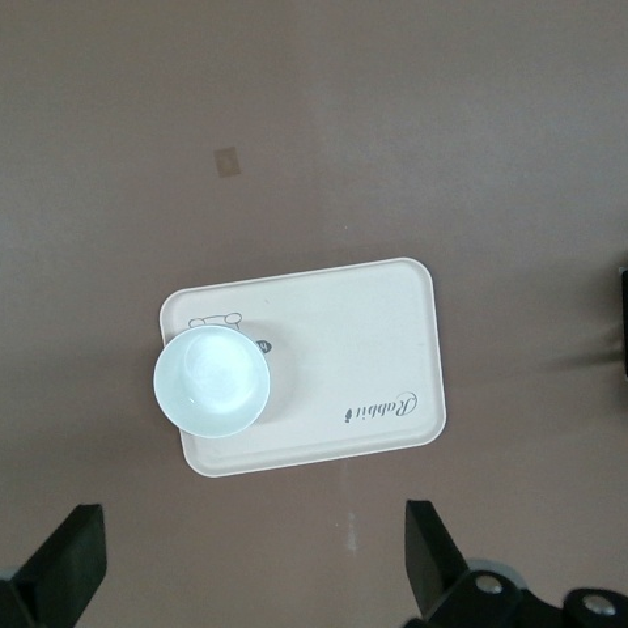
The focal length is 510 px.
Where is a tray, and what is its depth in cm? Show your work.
Position in the image: (347, 339)
Opposite edges: (292, 275), (319, 461)
Size in the image = √((319 - 292)² + (461 - 275)²) = 188 px
Actual size ≈ 22.1 cm
Distance from the camera = focal length × actual size / size in the image = 510 × 22.1 / 188 = 60.0 cm
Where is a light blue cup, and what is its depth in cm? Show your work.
Position in the image: (211, 372)
Opposite edges: (154, 389), (268, 373)
Size in the image = √((268 - 154)² + (389 - 373)²) = 115 px
Actual size ≈ 12.0 cm
Distance from the camera = focal length × actual size / size in the image = 510 × 12.0 / 115 = 53.2 cm
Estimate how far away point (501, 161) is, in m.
0.559
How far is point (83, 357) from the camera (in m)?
0.572
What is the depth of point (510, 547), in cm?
62.4
